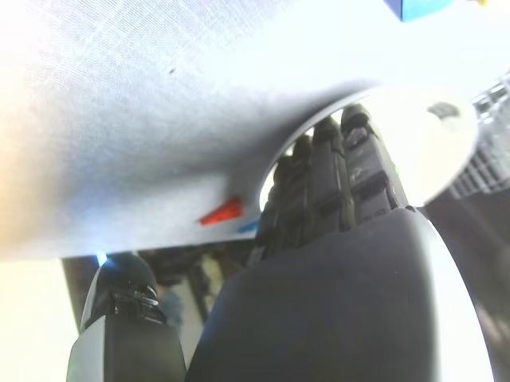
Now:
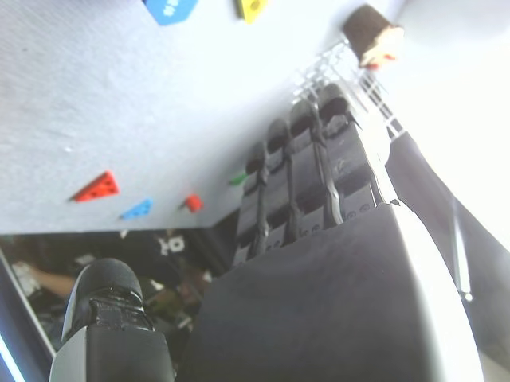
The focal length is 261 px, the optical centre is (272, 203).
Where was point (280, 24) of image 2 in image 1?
out of view
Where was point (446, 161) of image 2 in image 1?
out of view
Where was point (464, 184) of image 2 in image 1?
out of view
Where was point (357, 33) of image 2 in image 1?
out of view
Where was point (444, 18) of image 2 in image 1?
out of view
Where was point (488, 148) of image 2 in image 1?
out of view
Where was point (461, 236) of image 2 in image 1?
out of view
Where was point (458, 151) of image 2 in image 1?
out of view
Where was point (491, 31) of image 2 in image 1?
out of view
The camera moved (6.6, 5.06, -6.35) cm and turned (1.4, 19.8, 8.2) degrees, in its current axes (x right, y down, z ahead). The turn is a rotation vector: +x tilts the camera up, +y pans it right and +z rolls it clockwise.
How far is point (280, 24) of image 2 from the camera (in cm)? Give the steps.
Match in image 1: out of view, so can't triangulate
Estimated depth ≈ 27.4 cm
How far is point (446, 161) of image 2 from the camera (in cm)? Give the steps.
Match in image 1: out of view, so can't triangulate
Estimated depth ≈ 55.2 cm
